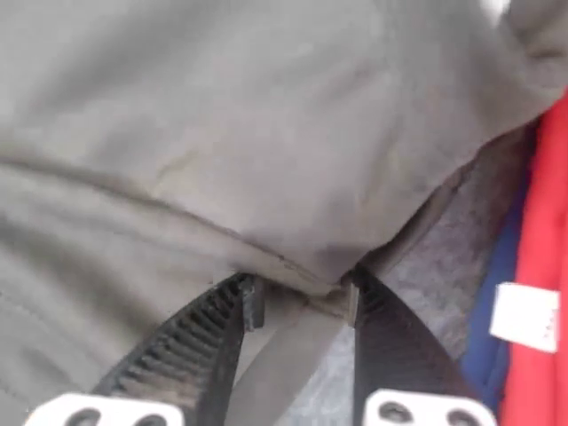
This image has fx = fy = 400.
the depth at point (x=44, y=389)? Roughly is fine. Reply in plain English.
Maybe 134 millimeters.
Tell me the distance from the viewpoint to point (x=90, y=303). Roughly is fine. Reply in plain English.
Close to 131 millimeters.
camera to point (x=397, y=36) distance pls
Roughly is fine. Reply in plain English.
115 millimeters or so.
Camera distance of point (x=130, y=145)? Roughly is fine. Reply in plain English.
Somewhere near 122 millimeters.
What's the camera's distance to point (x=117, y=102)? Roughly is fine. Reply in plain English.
119 millimeters from the camera.
